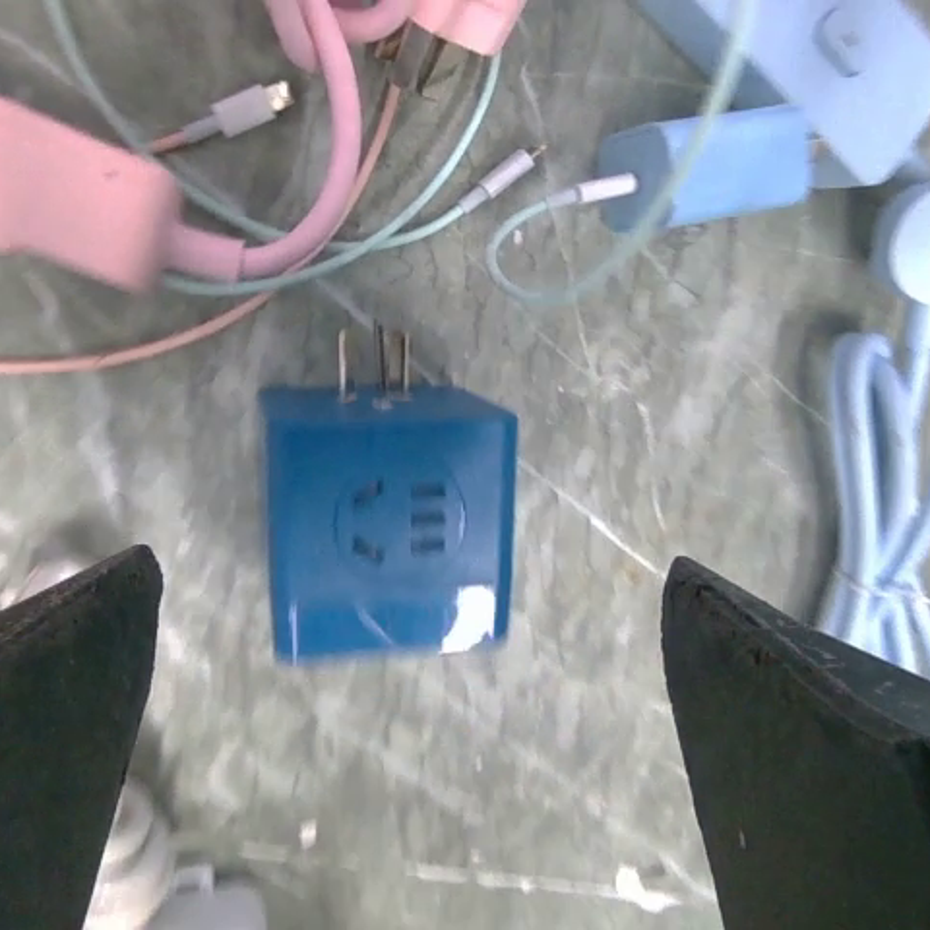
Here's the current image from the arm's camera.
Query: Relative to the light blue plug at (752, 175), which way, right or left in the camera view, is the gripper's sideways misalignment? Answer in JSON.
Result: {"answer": "left"}
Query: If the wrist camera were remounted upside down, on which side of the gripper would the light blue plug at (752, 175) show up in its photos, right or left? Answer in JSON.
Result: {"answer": "left"}
